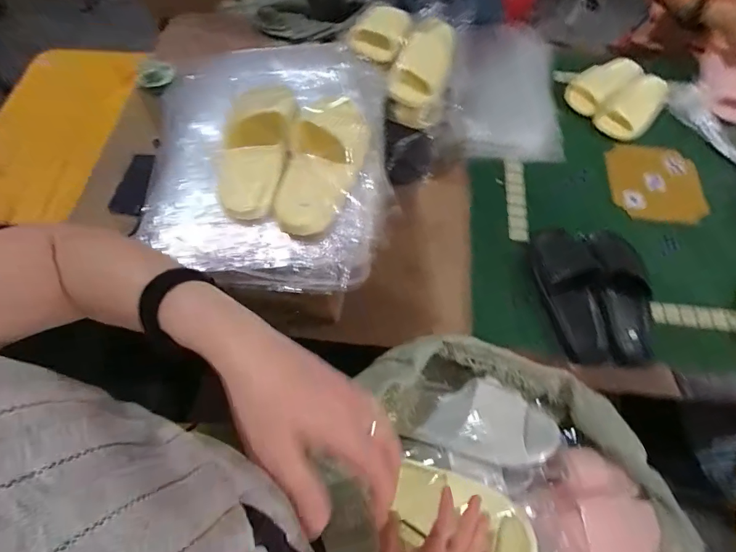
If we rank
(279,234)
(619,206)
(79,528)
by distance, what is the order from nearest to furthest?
(79,528), (279,234), (619,206)

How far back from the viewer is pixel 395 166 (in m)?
0.952

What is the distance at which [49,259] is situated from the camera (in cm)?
31.9

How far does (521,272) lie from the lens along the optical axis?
88.1 centimetres

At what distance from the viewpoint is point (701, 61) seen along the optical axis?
120.6 centimetres

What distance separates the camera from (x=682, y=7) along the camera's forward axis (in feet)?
4.111

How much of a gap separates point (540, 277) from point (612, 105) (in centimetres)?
58.2

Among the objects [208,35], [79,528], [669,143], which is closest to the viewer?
[79,528]

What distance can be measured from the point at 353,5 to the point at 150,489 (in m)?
1.506

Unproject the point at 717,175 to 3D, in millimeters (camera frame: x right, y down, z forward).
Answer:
(914, -264, 1060)

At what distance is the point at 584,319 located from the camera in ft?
2.696

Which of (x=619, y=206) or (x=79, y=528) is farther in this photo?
(x=619, y=206)

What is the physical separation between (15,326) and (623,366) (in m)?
0.916

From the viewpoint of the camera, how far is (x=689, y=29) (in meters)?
1.288

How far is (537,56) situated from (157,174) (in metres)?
0.998

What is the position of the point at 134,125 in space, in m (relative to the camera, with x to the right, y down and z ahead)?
(-0.565, -0.363, 0.980)

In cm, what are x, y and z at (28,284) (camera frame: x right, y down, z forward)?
(-26.2, 0.7, 31.3)

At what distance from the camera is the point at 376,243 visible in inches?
24.53

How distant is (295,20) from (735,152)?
4.127 feet

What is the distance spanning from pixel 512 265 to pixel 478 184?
0.225 m

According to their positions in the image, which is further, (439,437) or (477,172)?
(477,172)

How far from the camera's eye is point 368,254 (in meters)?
0.611

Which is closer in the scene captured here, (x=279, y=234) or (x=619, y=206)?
(x=279, y=234)
